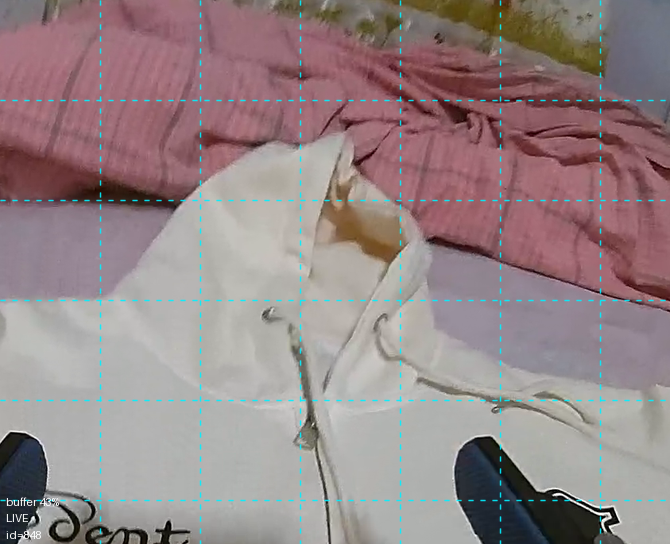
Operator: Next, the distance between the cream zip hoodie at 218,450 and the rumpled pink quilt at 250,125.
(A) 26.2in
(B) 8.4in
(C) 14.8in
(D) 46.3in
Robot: C
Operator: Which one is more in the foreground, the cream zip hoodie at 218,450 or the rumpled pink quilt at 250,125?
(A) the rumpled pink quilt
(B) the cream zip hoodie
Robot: B
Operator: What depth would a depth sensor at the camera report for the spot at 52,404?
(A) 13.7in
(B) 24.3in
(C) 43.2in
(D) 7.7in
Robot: D
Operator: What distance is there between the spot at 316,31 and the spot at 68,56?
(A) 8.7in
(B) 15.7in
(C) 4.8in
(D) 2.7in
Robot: B
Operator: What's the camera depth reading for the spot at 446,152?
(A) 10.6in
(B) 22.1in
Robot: B
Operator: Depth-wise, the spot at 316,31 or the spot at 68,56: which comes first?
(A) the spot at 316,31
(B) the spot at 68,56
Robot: B
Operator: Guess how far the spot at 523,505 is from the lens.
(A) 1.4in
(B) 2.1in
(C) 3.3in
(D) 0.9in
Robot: C
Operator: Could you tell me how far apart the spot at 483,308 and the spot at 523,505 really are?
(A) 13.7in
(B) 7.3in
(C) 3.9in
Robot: A
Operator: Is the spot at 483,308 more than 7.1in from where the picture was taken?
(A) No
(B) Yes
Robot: B
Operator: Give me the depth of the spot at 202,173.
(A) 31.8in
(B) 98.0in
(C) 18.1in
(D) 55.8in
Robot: C
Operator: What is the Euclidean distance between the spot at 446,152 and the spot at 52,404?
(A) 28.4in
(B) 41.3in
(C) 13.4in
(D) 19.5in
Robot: D
